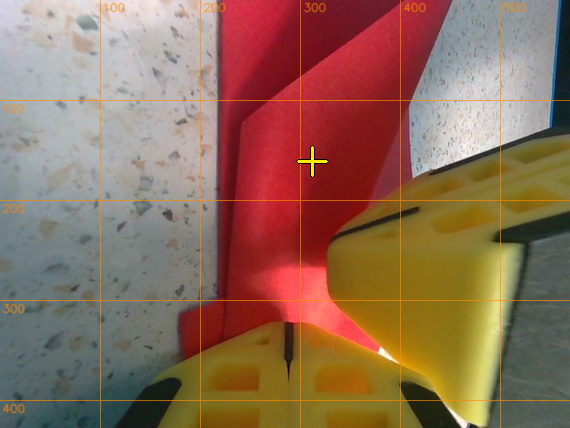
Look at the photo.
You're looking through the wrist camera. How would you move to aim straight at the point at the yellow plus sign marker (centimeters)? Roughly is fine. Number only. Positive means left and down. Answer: (-1, -4)
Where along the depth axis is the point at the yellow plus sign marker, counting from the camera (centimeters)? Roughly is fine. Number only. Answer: 9
